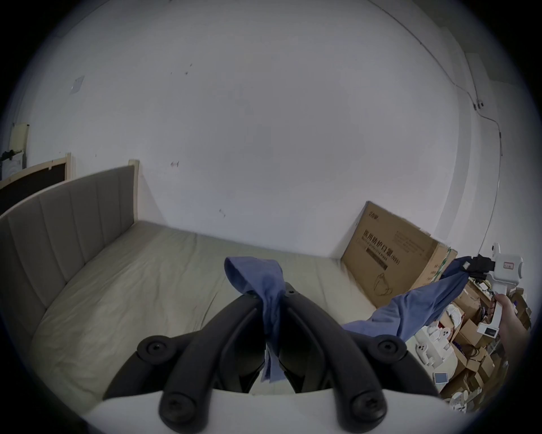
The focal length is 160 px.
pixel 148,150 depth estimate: 71.4 cm.
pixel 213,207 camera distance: 90.7 cm.
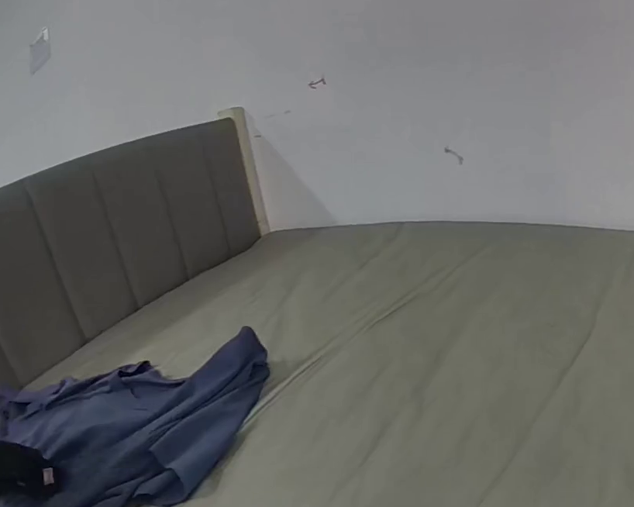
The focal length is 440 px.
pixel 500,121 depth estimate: 92.6 cm.
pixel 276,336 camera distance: 63.9 cm.
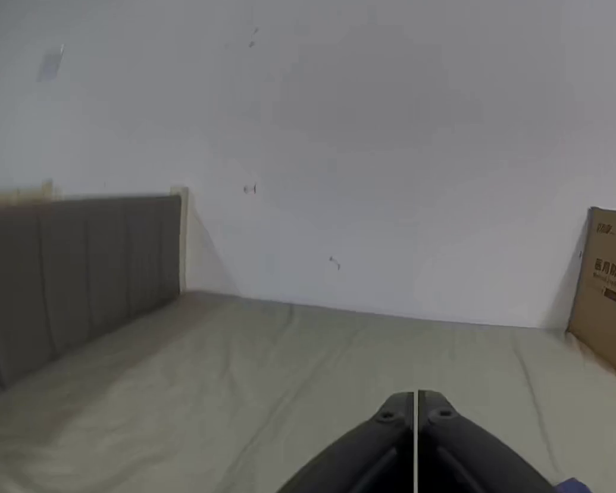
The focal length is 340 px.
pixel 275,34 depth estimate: 113.2 cm.
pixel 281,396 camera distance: 63.8 cm.
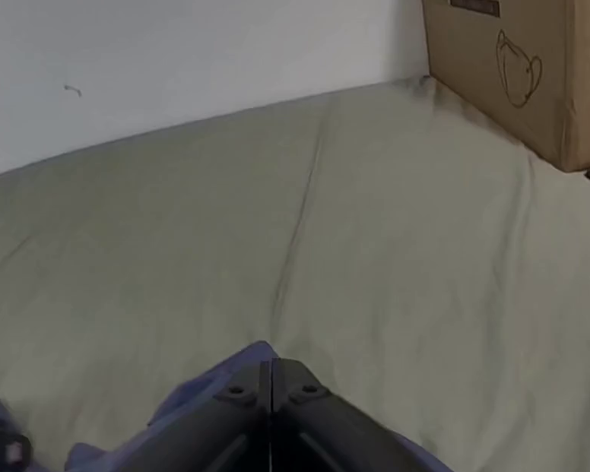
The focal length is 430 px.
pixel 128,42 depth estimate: 93.9 cm.
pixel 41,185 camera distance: 89.2 cm.
